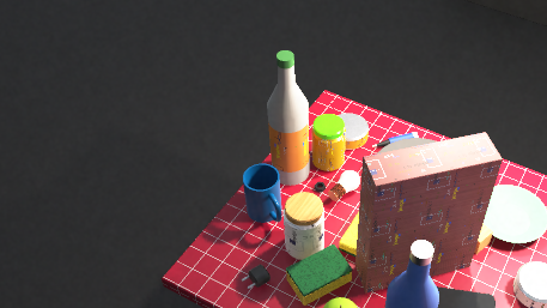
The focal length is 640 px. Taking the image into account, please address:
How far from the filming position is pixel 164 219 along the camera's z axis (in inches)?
81.06

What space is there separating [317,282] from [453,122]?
1.36 metres

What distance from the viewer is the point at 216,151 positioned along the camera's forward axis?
224.8 centimetres

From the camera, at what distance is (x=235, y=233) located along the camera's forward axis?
123.4 cm

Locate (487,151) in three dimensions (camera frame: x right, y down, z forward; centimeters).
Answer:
(32.6, -0.3, 94.4)

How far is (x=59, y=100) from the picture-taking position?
246.6cm

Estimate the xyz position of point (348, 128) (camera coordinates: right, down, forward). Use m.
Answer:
(0.161, -0.053, 1.359)

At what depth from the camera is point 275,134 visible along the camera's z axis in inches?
47.73

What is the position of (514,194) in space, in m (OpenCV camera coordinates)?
(0.482, 0.083, 1.236)

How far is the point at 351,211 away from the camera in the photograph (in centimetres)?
125.1

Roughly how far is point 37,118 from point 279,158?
142.7 cm

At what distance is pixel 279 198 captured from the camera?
1226 millimetres

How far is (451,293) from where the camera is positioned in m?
1.10

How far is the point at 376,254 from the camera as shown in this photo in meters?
1.04
